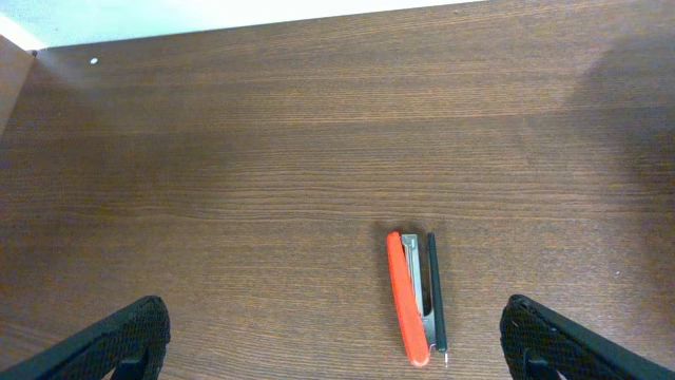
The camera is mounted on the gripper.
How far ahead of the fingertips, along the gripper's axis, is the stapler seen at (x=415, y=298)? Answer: about 13.5cm
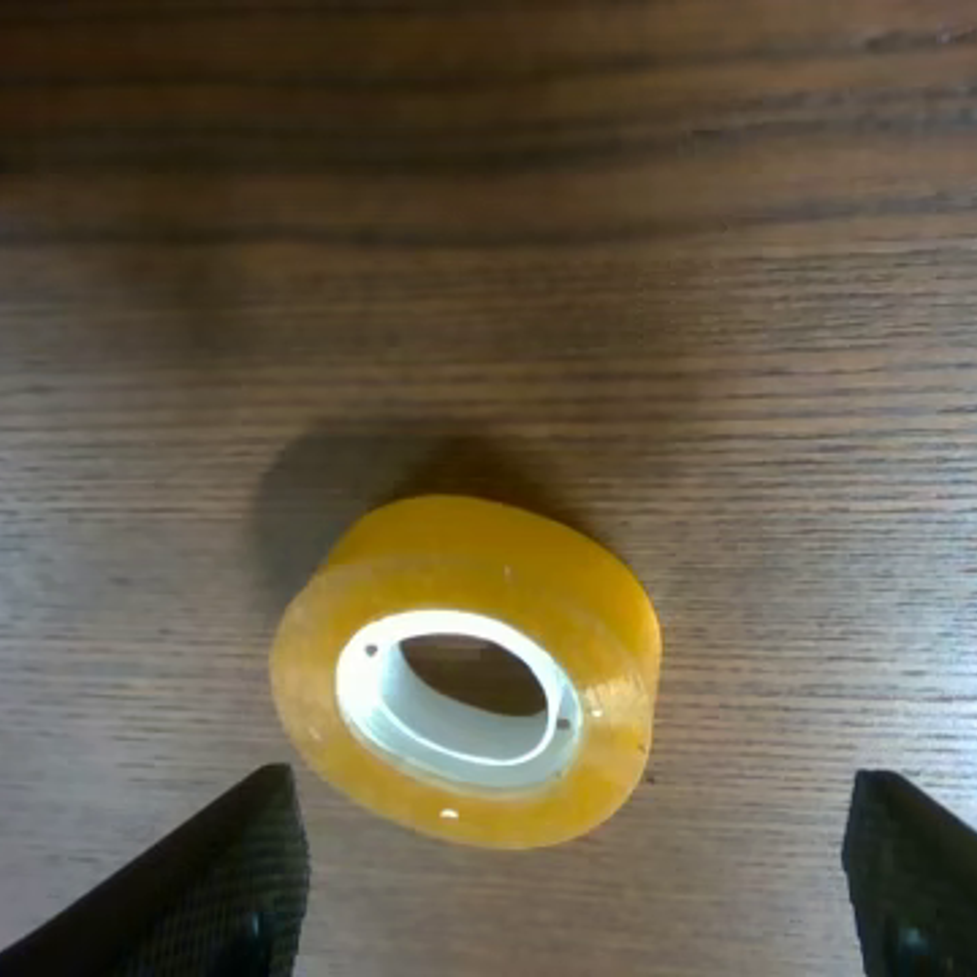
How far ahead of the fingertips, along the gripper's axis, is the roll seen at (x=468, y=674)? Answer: about 5.1cm
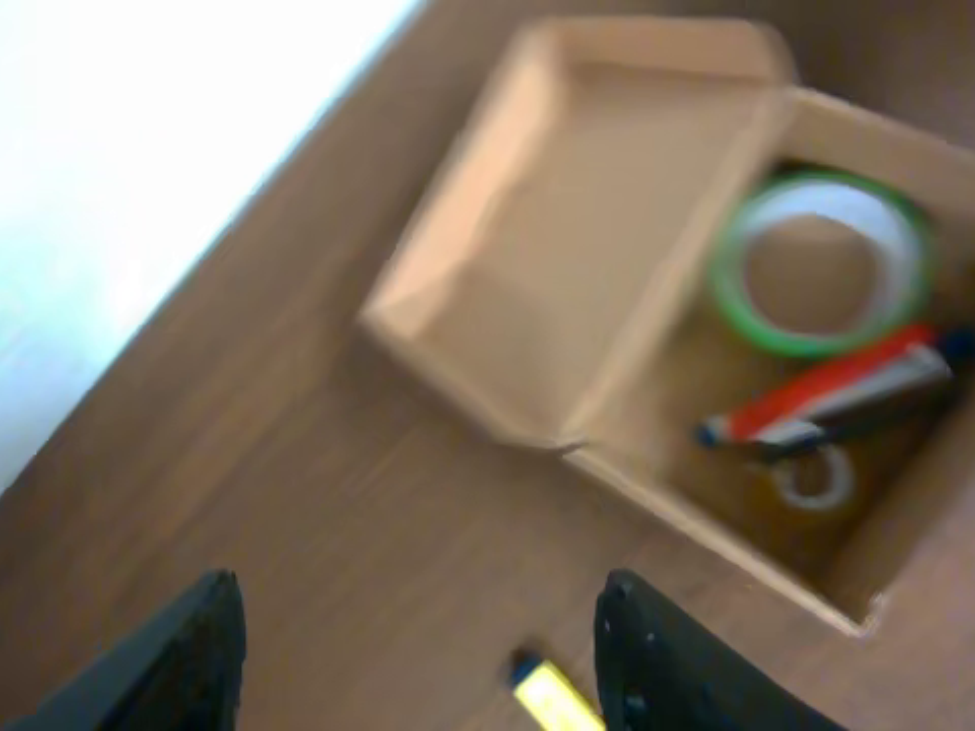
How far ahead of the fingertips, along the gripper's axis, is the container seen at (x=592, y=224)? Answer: about 26.6cm
